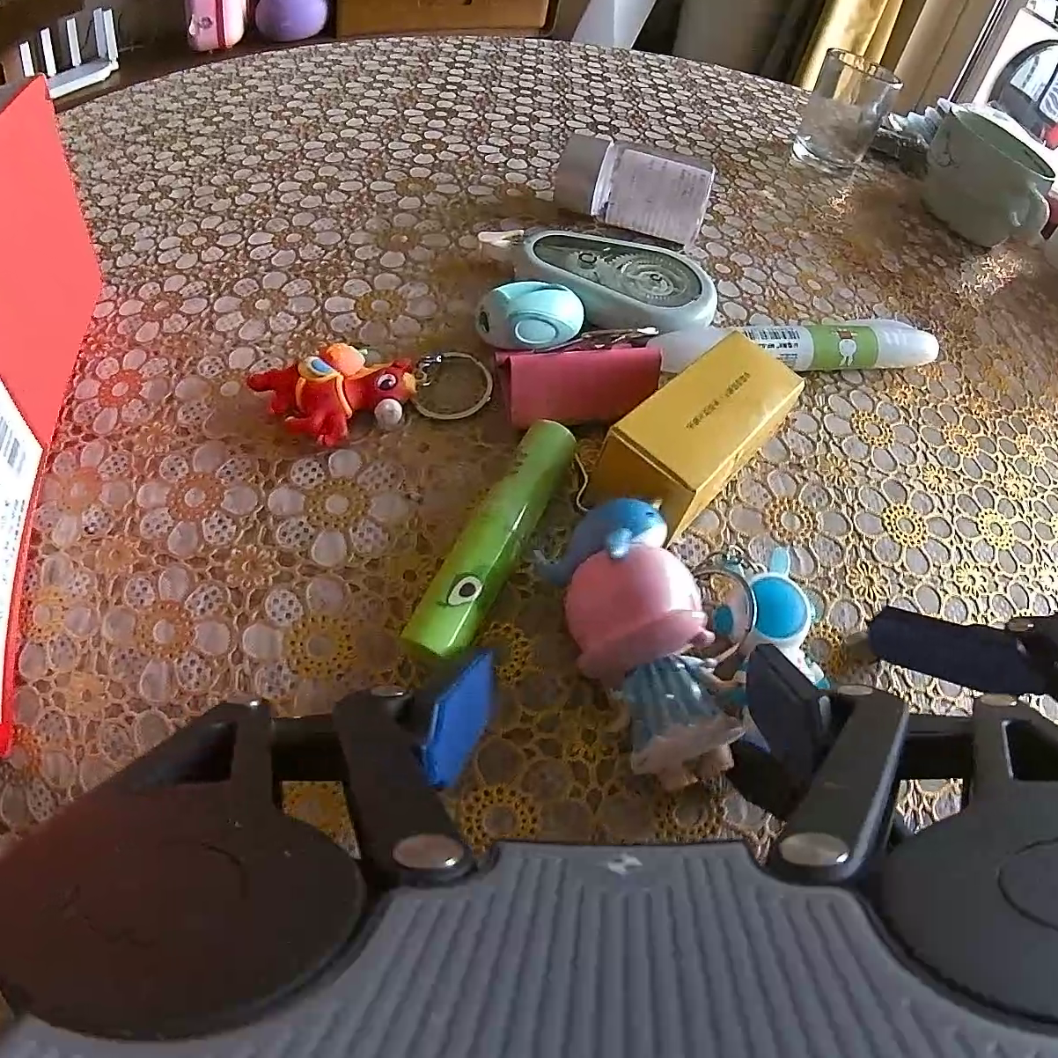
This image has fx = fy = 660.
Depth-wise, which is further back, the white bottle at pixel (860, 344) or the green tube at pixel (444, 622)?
The white bottle
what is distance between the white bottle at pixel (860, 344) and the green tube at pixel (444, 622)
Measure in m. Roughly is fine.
0.20 m
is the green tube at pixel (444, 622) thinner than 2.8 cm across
Yes
